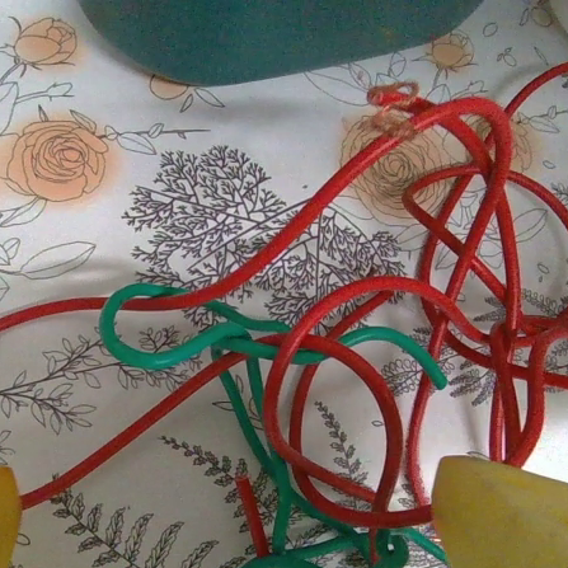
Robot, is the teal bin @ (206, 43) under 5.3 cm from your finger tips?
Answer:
Nope
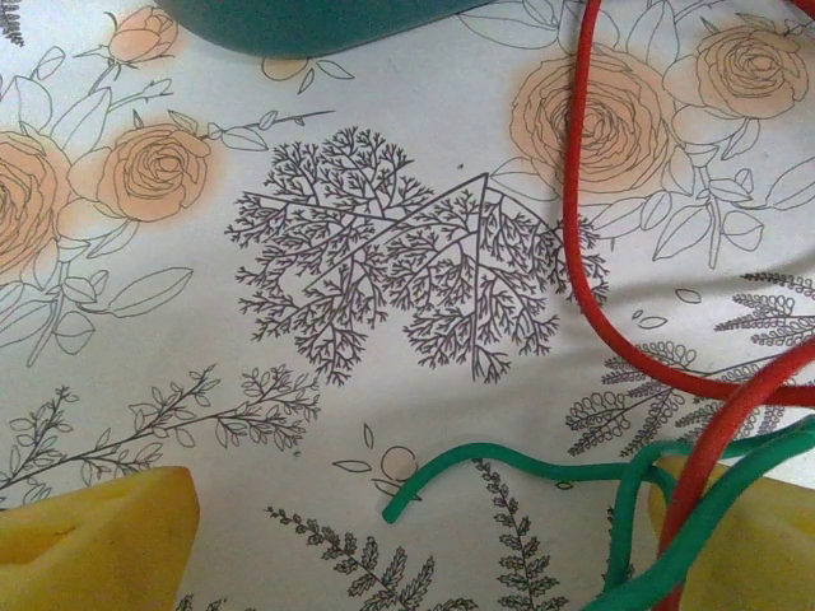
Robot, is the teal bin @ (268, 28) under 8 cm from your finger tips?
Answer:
Nope
